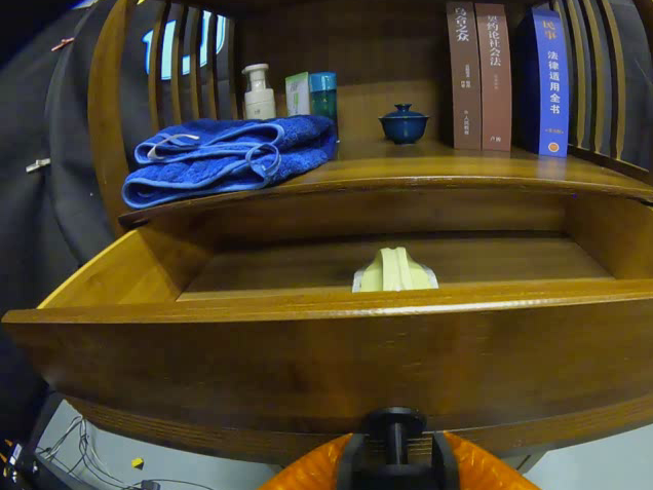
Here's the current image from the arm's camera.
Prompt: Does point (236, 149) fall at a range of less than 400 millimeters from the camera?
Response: yes

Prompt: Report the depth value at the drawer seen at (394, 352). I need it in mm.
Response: roughly 104 millimeters

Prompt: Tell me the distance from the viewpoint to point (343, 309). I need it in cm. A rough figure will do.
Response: roughly 10 centimeters

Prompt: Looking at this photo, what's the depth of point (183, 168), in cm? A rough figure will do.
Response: roughly 28 centimeters

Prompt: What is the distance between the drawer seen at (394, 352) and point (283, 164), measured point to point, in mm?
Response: roughly 205 millimeters

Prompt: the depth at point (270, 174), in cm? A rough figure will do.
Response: roughly 25 centimeters

